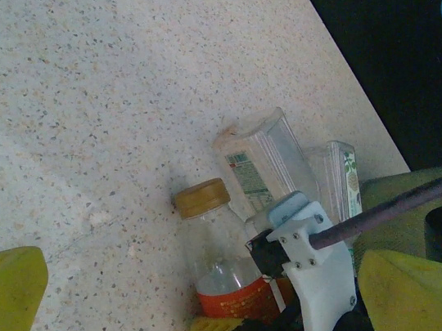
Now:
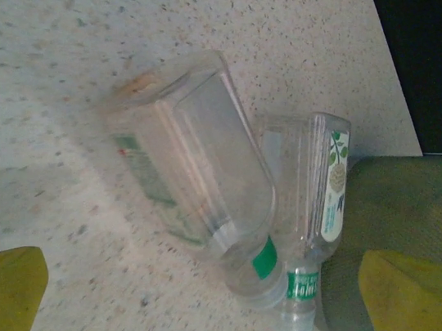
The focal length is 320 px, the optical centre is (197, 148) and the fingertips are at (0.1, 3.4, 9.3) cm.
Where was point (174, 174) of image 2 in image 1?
[267, 171]
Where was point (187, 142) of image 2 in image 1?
[273, 153]
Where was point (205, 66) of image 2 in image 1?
[274, 115]
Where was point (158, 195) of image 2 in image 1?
[254, 189]
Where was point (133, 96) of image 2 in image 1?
[231, 135]
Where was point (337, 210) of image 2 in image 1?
[357, 203]
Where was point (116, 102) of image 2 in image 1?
[223, 139]
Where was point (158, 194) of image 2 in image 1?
[254, 188]
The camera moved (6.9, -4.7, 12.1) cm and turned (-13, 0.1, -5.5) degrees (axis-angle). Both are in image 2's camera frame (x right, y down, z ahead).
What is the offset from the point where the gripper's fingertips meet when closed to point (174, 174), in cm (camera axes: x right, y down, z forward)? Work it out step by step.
Match in image 1: (267, 171)
Lens distortion: small
Corrected for the turn = (267, 171) rotated by (13, -0.1, 5.5) degrees = (268, 105)
Shift in x = 268 - 174 = 94 px
Pixels from centre = 268 - 197 = 71 px
Depth = (focal length × move right - pixels from centre × move ahead) / shift = (320 × 6.9 - 71 × 12.1) / 94 = (2208 - 859.1) / 94 = 1348.9 / 94 = 14.4 cm
Right of the camera = (x - centre x) × depth / focal length = (174 - 197) × 14.4 / 320 = -1.0 cm
Down from the camera = (y - centre y) × depth / focal length = (174 - 148) × 14.4 / 320 = 1.2 cm
Offset = (right, down, depth) - fingertips = (-1.0, 1.2, 14.4) - (0.1, 3.4, 9.3) = (-1.1, -2.2, 5.1) cm
Between the fingers? no
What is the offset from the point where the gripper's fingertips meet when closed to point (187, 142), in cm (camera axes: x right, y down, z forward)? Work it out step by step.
Match in image 1: (273, 153)
Lens distortion: small
Corrected for the turn = (273, 153) rotated by (13, -0.1, 5.5) degrees = (277, 87)
Shift in x = 277 - 187 = 90 px
Pixels from centre = 277 - 197 = 80 px
Depth = (focal length × move right - pixels from centre × move ahead) / shift = (320 × 6.9 - 80 × 12.1) / 90 = (2208 - 968) / 90 = 1240 / 90 = 13.8 cm
Right of the camera = (x - centre x) × depth / focal length = (187 - 197) × 13.8 / 320 = -0.4 cm
Down from the camera = (y - centre y) × depth / focal length = (142 - 148) × 13.8 / 320 = -0.3 cm
Offset = (right, down, depth) - fingertips = (-0.4, -0.3, 13.8) - (0.1, 3.4, 9.3) = (-0.5, -3.7, 4.5) cm
Between the fingers? no
